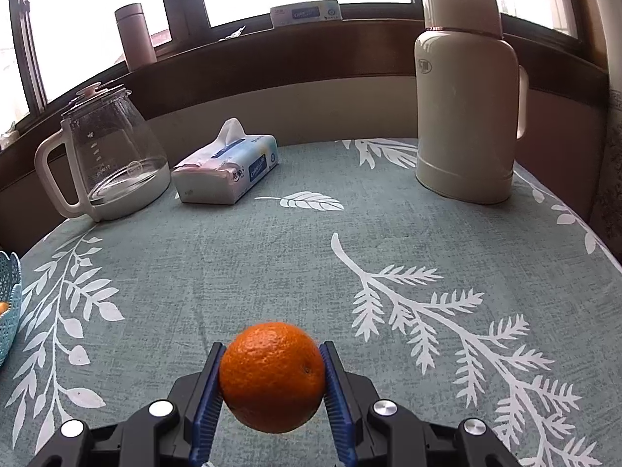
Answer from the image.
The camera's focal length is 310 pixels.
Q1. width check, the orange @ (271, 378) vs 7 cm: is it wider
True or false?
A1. False

